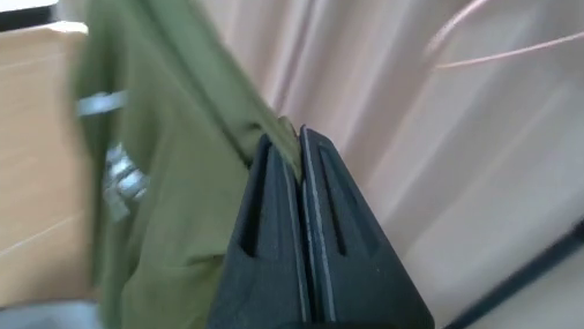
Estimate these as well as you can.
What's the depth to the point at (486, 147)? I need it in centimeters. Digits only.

82.5

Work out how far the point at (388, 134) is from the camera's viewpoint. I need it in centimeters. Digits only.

93.2

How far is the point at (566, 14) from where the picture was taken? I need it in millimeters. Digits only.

631

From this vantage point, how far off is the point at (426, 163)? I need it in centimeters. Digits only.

92.6

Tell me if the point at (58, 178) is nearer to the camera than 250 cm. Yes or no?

Yes

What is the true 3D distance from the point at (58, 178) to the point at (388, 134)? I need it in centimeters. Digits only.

100.5

